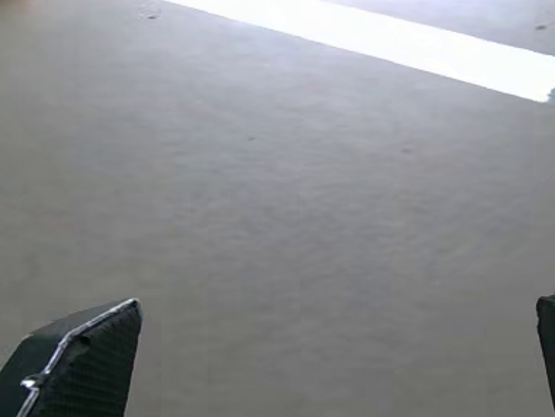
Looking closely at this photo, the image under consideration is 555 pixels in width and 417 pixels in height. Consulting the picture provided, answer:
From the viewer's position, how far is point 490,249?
0.579ft

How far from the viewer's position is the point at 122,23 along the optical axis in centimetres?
34.0

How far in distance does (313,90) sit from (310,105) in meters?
0.015

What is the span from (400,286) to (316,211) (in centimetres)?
4.2

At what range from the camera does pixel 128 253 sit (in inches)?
6.88

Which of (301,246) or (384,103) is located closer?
(301,246)

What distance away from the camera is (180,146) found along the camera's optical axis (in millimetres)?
227

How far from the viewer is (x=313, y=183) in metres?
0.205

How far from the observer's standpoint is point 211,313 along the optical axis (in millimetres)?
156

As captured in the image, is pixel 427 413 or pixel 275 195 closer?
pixel 427 413

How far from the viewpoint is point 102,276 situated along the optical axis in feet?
0.546

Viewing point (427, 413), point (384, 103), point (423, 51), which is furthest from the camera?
point (423, 51)

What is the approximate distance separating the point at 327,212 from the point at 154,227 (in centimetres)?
5.7

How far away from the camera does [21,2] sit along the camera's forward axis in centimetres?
37.4

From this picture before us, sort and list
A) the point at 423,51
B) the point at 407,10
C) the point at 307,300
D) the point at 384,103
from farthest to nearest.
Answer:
the point at 407,10, the point at 423,51, the point at 384,103, the point at 307,300

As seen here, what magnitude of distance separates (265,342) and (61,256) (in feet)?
0.230

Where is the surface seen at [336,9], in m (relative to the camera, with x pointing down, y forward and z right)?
(-0.120, 0.356, 0.036)

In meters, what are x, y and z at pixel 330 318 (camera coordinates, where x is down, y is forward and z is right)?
(0.030, 0.154, 0.014)

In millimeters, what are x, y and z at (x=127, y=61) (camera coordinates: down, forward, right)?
(-74, 296, -76)

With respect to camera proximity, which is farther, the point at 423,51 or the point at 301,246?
the point at 423,51

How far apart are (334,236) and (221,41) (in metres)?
0.172

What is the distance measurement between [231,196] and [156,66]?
0.399 feet

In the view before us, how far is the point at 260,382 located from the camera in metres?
0.137
